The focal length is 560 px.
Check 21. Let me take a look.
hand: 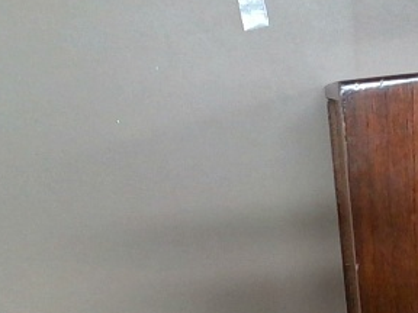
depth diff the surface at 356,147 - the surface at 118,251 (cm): -24.8
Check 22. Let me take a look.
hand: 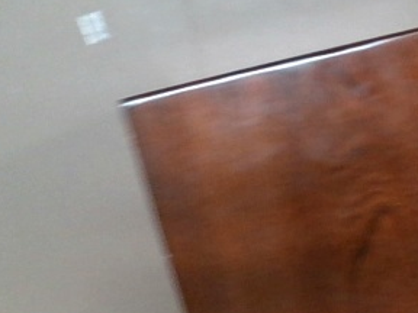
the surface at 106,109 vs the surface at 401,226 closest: surface at 401,226
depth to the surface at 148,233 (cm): 62.0
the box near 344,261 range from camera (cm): 38.8
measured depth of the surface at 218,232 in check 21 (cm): 55.7
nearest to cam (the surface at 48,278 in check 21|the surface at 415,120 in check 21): surface at 415,120 in check 21
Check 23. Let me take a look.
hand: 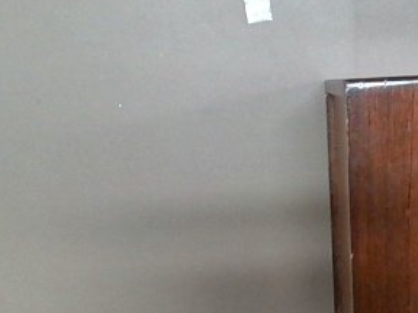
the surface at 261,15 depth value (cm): 54.3
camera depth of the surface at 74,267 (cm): 60.0
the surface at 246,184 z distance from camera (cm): 56.6
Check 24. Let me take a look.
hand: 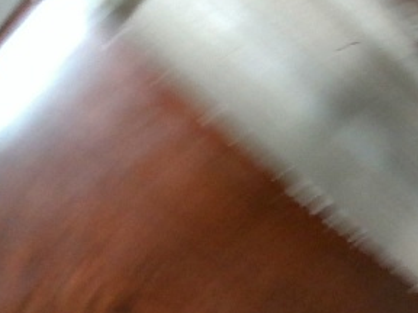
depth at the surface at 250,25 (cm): 36.4
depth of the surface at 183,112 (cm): 25.8
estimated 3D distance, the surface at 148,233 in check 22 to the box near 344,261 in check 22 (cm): 28.1
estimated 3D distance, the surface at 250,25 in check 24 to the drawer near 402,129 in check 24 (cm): 12.5
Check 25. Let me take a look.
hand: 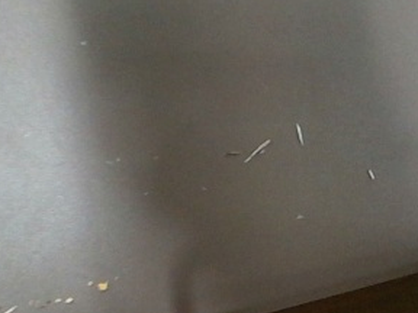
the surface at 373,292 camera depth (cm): 30.5
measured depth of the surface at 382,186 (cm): 30.9
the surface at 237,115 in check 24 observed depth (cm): 38.0
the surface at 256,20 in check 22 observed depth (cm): 57.2
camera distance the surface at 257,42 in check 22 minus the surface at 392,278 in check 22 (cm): 18.9
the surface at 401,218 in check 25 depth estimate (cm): 31.3
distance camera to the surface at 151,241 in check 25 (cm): 29.0
